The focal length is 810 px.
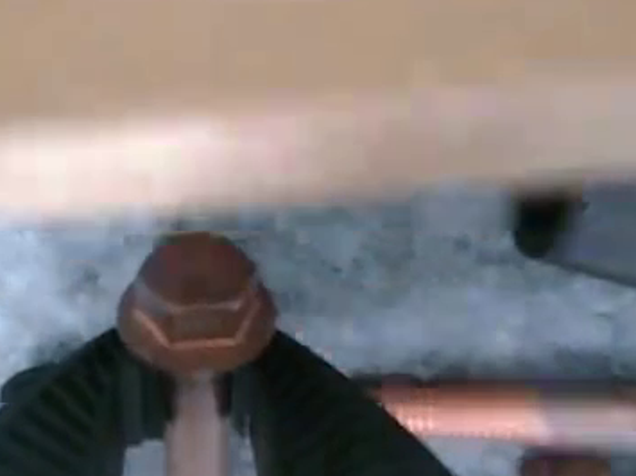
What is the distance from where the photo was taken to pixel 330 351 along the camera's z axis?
133 millimetres

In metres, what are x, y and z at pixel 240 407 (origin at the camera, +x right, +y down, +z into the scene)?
(-0.011, 0.024, 0.115)

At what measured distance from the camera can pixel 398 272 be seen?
0.12 metres

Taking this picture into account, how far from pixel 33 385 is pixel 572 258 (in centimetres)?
7.1

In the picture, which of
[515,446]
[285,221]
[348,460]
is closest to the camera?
[348,460]

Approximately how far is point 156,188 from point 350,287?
0.286 feet

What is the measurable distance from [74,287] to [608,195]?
0.08 m

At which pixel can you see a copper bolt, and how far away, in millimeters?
(196, 310), 107 millimeters

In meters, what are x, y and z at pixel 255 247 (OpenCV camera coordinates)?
(-0.009, 0.001, 0.121)

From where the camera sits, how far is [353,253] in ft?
0.40

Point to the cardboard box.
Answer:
(239,6)

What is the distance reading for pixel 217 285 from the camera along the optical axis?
0.355ft

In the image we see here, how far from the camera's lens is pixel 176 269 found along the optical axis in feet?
0.36

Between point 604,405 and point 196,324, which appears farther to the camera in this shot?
point 604,405

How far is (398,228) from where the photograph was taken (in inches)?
4.74

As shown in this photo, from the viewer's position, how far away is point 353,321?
13.0cm

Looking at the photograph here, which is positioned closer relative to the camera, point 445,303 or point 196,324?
point 196,324

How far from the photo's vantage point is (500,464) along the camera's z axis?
14.8cm
